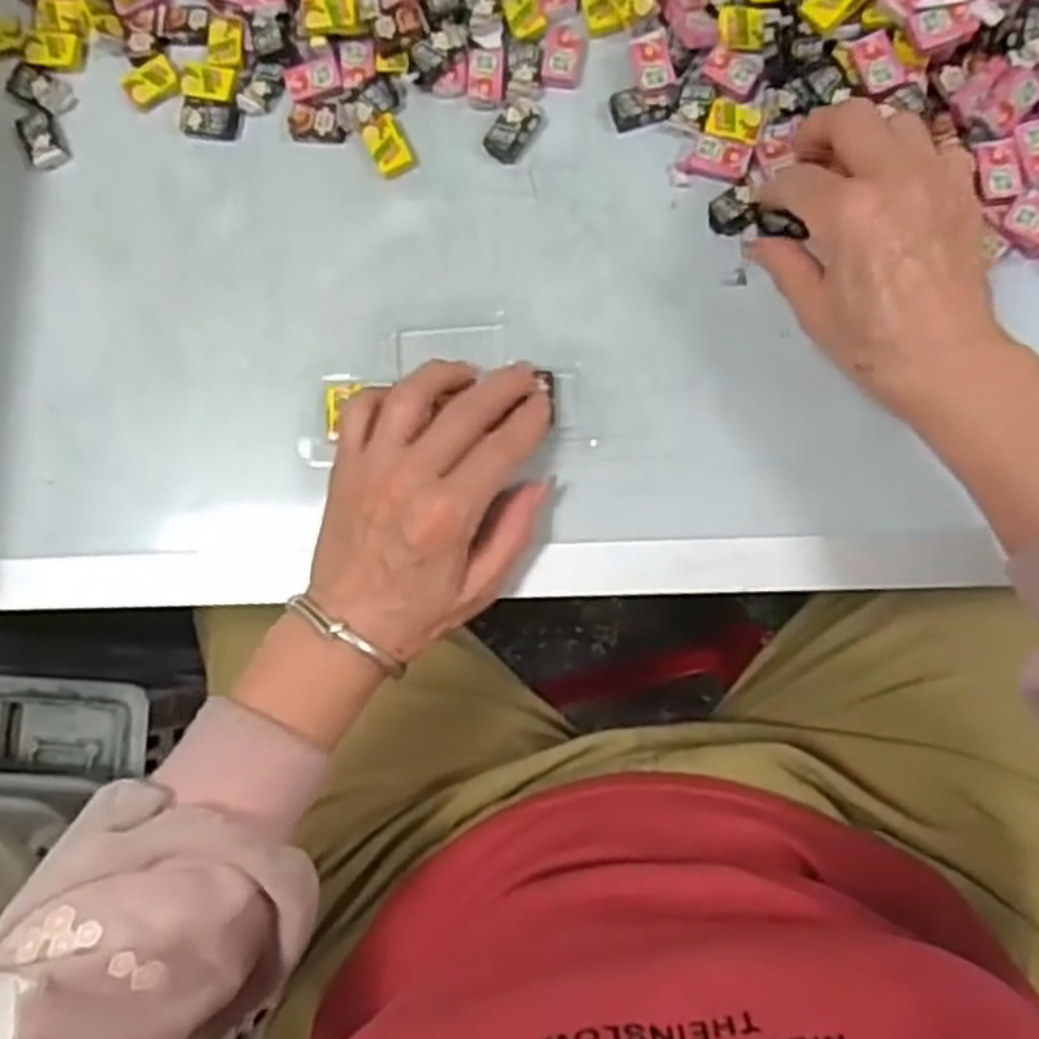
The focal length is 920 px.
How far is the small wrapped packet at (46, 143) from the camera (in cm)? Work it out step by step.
Opposite edges: (29, 109), (54, 169)
True size ≈ 3.3 cm
Size in pixels = √((54 - 29)² + (169 - 109)²) = 65 px
Distance from the camera = focal length × true size / size in pixels = 920 × 3.3 / 65 = 46.7 cm
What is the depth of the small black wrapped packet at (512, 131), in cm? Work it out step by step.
Opposite edges: (534, 101), (494, 159)
True size ≈ 3.3 cm
Size in pixels = √((534 - 494)² + (159 - 101)²) = 70 px
Distance from the camera = focal length × true size / size in pixels = 920 × 3.3 / 70 = 43.4 cm
